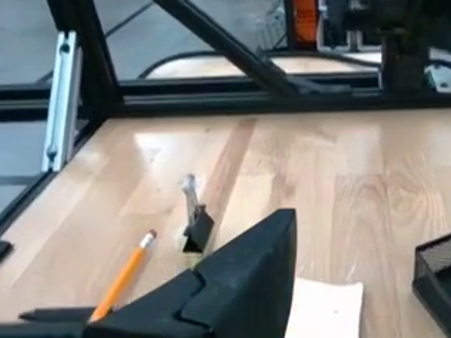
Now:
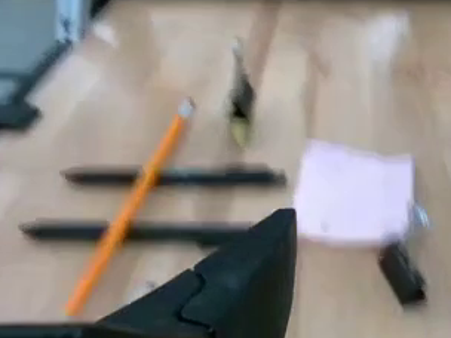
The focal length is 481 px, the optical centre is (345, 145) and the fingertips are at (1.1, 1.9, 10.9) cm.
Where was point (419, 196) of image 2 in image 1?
[366, 326]
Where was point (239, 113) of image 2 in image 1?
[192, 246]
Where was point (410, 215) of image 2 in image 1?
out of view
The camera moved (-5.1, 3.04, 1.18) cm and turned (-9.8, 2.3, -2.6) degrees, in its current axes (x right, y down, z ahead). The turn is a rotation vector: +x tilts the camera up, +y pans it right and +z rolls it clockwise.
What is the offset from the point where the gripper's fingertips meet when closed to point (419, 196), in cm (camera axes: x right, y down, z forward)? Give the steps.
Match in image 1: (366, 326)
Lens distortion: small
Corrected for the turn = (366, 326) rotated by (9.8, -2.3, 2.6) degrees = (340, 237)
Disparity in x = 340 - 419 = -79 px
Pixels from centre = 340 - 345 = -5 px
Depth = (focal length * move right - pixels from centre * move ahead) / disparity = (481 * (-5.1) - (-5) * 1.18) / (-79) = (-2453.1 - (-5.9)) / (-79) = -2447.2 / (-79) = 31.0 cm
Right of the camera = (x - centre x) * depth / focal length = (419 - 345) * 31.0 / 481 = 4.8 cm
Down from the camera = (y - centre y) * depth / focal length = (196 - 145) * 31.0 / 481 = 3.3 cm
From the fingertips = (right, down, depth) - fingertips = (4.8, 3.3, 31.0) - (1.1, 1.9, 10.9) = (3.7, 1.4, 20.1) cm
Between the fingers? no
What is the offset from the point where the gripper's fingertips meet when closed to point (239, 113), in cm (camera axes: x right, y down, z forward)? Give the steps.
Match in image 1: (192, 246)
Lens distortion: small
Corrected for the turn = (192, 246) rotated by (9.8, -2.3, 2.6) degrees = (171, 156)
Disparity in x = 171 - 239 = -68 px
Pixels from centre = 171 - 345 = -174 px
Depth = (focal length * move right - pixels from centre * move ahead) / disparity = (481 * (-5.1) - (-174) * 1.18) / (-68) = (-2453.1 - (-205.32)) / (-68) = -2247.78 / (-68) = 33.1 cm
Right of the camera = (x - centre x) * depth / focal length = (239 - 345) * 33.1 / 481 = -7.3 cm
Down from the camera = (y - centre y) * depth / focal length = (113 - 145) * 33.1 / 481 = -2.2 cm
From the fingertips = (right, down, depth) - fingertips = (-7.3, -2.2, 33.1) - (1.1, 1.9, 10.9) = (-8.4, -4.1, 22.2) cm
Between the fingers? no
